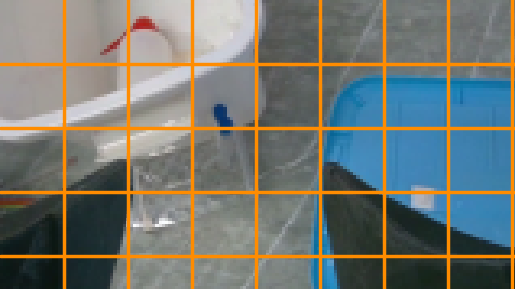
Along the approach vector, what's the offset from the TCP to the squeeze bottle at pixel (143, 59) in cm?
23.4

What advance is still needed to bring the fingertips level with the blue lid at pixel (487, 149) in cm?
13.2

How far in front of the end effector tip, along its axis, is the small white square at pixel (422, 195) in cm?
9.9

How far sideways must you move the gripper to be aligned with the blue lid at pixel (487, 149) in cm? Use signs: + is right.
+23.2

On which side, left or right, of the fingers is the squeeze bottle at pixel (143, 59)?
left

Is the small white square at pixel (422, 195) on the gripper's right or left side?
right

